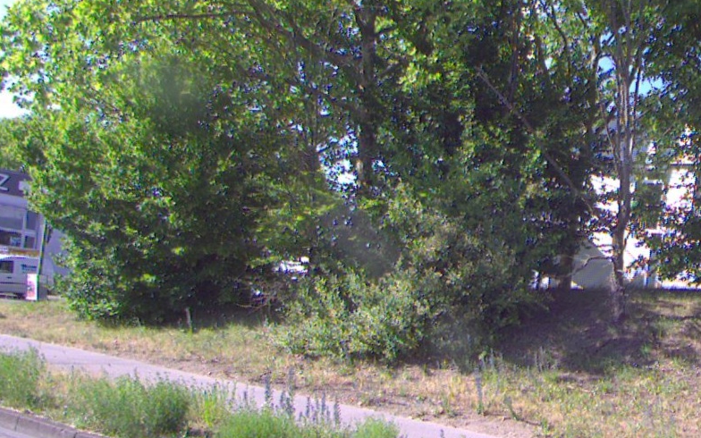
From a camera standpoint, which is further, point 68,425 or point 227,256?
point 227,256

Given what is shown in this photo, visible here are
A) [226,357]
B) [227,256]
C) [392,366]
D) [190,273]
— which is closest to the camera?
[392,366]

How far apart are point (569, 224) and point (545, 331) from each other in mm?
3879

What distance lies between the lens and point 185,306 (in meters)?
18.1

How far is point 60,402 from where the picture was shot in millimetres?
10292

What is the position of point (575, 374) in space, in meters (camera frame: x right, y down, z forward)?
(3.19, 2.12, 12.26)

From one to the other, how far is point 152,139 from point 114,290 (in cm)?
317

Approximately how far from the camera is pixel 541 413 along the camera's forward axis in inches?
434

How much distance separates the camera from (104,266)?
59.3 ft

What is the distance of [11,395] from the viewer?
33.4ft

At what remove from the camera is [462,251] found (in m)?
14.5

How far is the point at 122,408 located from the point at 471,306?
6432 mm

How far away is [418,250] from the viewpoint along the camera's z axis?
14265 mm

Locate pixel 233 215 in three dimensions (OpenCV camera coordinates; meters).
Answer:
(-2.12, -0.01, 17.94)

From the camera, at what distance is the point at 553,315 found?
48.5ft

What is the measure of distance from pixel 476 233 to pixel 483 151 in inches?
95.6

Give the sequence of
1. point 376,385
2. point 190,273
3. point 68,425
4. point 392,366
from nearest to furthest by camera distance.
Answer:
point 68,425 < point 376,385 < point 392,366 < point 190,273

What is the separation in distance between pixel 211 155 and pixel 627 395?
35.1 ft

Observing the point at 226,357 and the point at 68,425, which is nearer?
the point at 68,425

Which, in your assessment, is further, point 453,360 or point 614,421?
point 453,360

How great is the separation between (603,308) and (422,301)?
10.7ft

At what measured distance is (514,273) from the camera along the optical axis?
1452 cm

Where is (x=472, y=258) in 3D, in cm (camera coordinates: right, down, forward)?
(199, 60, 1454)
